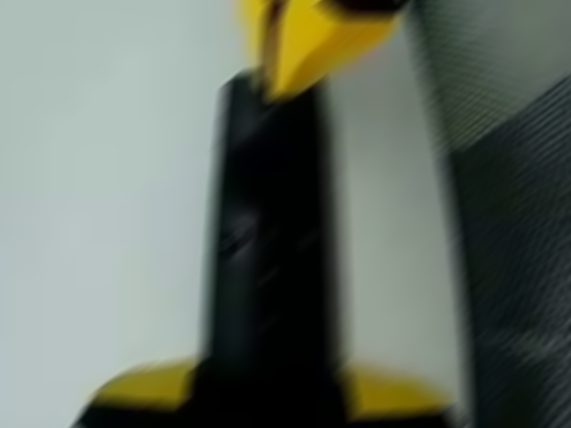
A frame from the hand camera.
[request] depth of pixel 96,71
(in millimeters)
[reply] roughly 181 mm
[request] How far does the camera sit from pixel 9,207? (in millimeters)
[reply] roughly 155 mm
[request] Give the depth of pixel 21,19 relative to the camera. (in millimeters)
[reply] roughly 197 mm
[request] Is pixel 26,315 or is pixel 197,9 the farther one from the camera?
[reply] pixel 197,9
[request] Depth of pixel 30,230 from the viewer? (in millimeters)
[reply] roughly 152 mm
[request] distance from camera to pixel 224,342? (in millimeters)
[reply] roughly 122 mm
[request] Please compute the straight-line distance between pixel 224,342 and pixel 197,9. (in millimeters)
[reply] roughly 159 mm
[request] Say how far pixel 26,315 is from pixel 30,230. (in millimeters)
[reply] roughly 34 mm
